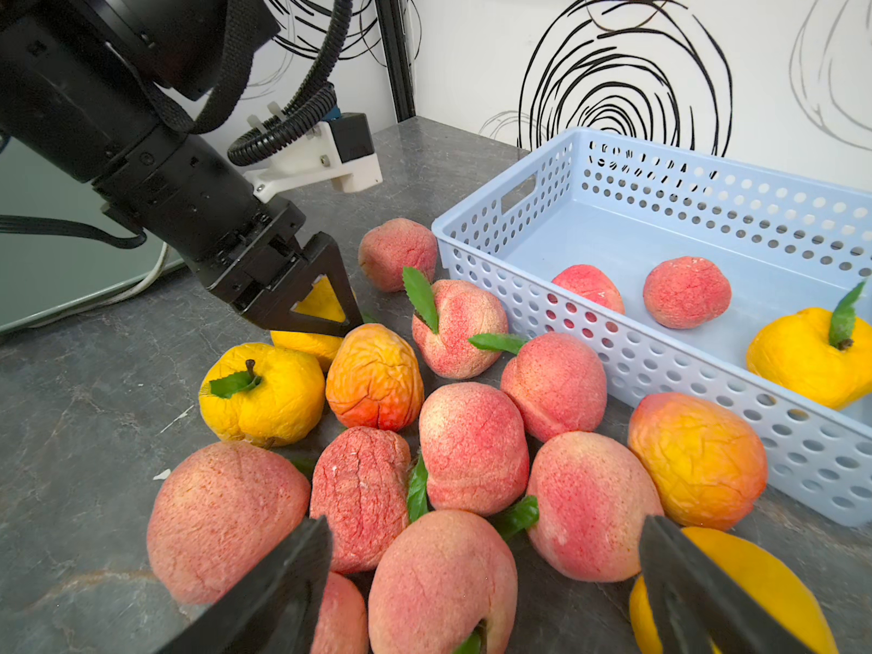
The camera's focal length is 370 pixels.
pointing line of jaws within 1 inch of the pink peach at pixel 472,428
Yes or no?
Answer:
No.
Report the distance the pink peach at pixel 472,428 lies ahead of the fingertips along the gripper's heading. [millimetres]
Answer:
88 millimetres in the pointing direction.
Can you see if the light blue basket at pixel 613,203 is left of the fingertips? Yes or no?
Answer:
No.
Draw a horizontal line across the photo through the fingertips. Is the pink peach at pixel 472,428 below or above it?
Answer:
The pink peach at pixel 472,428 appears above the fingertips in the photo.
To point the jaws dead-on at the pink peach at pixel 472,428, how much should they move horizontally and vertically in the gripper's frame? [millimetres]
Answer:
Go 8 millimetres to the left and 45 millimetres down.
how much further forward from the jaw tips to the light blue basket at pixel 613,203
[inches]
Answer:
Estimated 15.7 inches.
